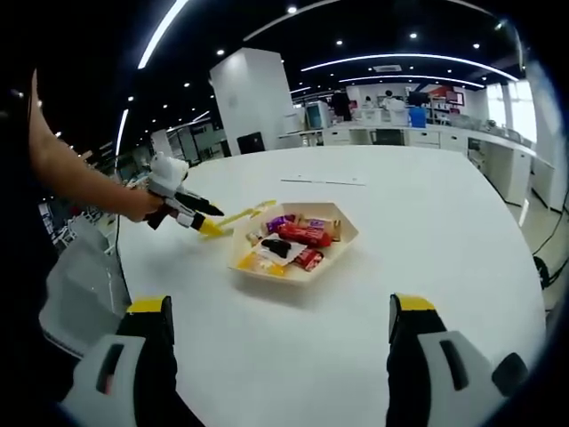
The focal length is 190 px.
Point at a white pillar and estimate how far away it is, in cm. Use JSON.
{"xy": [253, 98], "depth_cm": 263.5}
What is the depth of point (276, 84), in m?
2.90
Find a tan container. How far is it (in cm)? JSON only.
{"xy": [326, 211], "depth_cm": 35.6}
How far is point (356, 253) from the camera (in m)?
0.27
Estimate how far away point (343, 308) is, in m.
0.19
